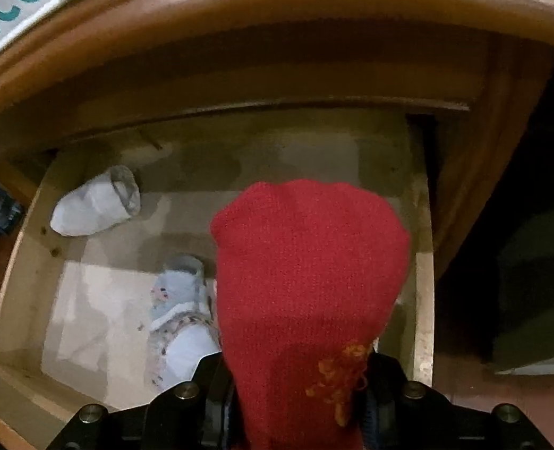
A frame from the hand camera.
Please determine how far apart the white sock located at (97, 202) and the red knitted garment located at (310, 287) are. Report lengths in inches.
They're about 10.7in apart.

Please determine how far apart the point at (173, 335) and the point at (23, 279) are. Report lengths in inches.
They're about 7.8in apart.

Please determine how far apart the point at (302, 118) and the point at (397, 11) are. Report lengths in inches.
They're about 9.3in apart.

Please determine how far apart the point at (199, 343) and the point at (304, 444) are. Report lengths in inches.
They're about 5.3in apart.

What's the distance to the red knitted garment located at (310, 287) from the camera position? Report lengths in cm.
I'd say 8.0cm.

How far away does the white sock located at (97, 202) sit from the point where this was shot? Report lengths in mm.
280mm.

